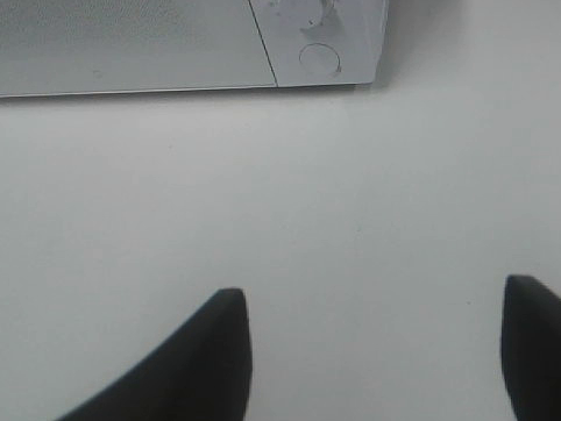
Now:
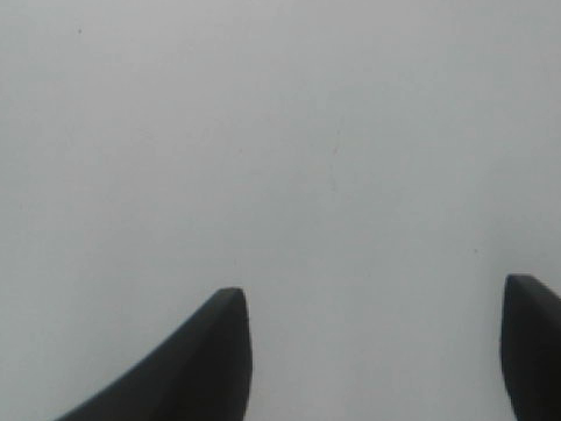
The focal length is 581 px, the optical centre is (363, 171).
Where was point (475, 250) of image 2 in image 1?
[469, 302]
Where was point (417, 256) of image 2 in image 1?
[421, 305]
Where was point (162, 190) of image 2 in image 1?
[221, 251]
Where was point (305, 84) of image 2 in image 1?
[340, 183]
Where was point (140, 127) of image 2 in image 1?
[210, 208]
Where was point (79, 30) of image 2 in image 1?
[174, 144]
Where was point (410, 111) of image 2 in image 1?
[420, 203]
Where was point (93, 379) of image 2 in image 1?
hidden
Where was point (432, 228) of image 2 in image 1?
[434, 285]
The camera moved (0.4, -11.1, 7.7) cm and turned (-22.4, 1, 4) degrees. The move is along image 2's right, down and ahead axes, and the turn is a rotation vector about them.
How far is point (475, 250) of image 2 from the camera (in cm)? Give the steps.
In image 1: (469, 302)
Lens distortion: small
Corrected for the turn = (469, 302) rotated by (22.4, -1, -4) degrees = (458, 65)
Disparity in y = 65 - 250 = -185 px
Pixels from centre = 65 - 171 = -106 px
Depth = (focal length × move down - pixels from centre × move ahead) / disparity = (581 × (-11.1) - (-106) × 7.7) / (-185) = (-6449.1 - (-816.2)) / (-185) = -5632.9 / (-185) = 30.4 cm
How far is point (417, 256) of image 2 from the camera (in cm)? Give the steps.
In image 1: (421, 305)
Lens distortion: small
Corrected for the turn = (421, 305) rotated by (22.4, -1, -4) degrees = (411, 71)
Disparity in y = 71 - 256 = -185 px
Pixels from centre = 71 - 171 = -100 px
Depth = (focal length × move down - pixels from centre × move ahead) / disparity = (581 × (-11.1) - (-100) × 7.7) / (-185) = (-6449.1 - (-770)) / (-185) = -5679.1 / (-185) = 30.7 cm
